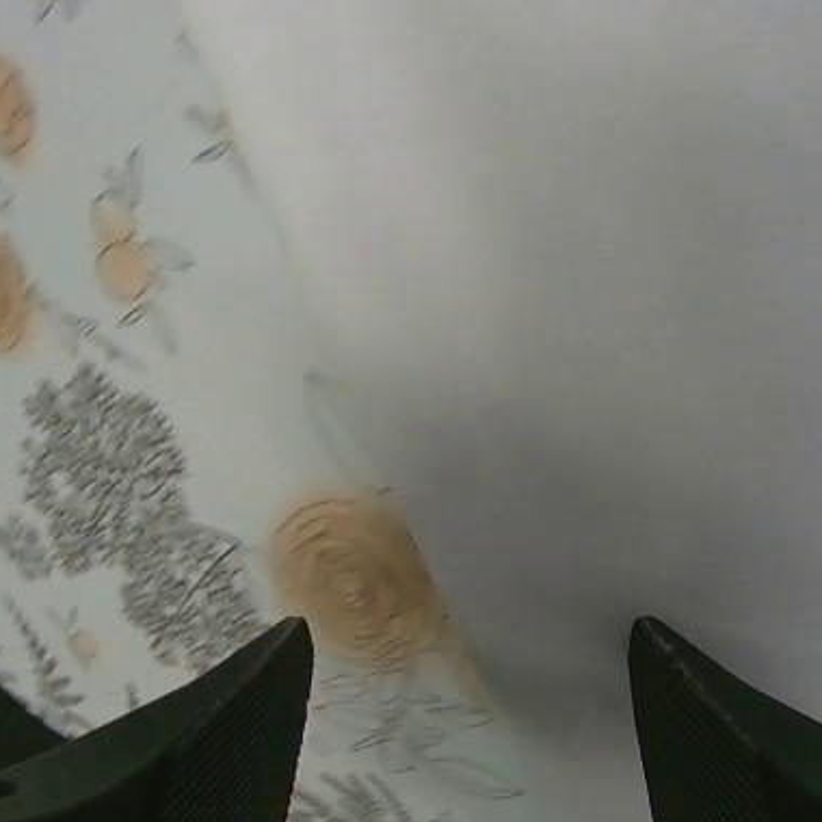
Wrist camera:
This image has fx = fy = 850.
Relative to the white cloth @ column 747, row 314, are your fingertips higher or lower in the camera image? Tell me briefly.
The fingertips are lower in the camera image.
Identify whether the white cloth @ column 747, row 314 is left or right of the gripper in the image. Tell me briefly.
Right, I think.
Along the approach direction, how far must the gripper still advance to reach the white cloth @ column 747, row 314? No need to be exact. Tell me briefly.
0.02 metres ahead.
